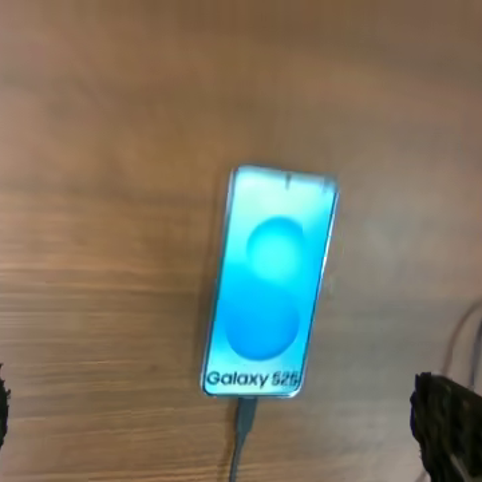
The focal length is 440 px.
**Question:** need to line the fingers up with the phone at (273, 283), which way, left or right?
**Answer:** right

**Question:** How far should the end effector advance along its axis to be level with the phone at (273, 283)? A rough figure will do.
**Answer:** around 17 centimeters

